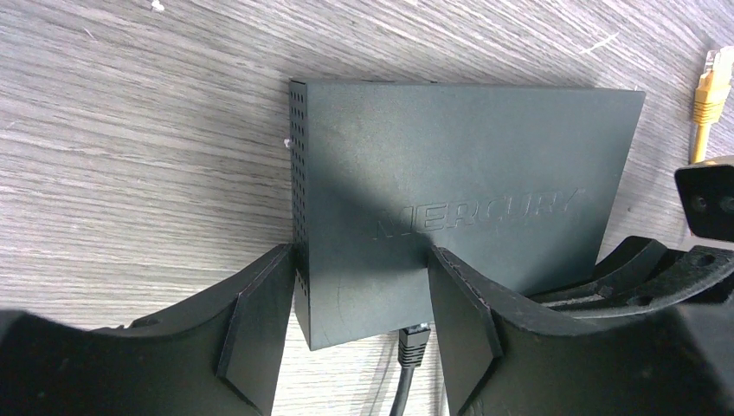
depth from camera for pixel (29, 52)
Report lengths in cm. about 10.2 centimeters
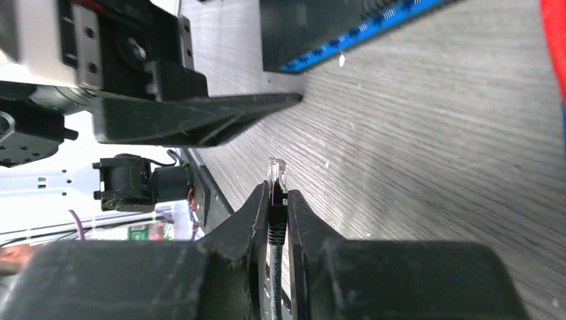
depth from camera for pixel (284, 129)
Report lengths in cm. about 22.8 centimeters
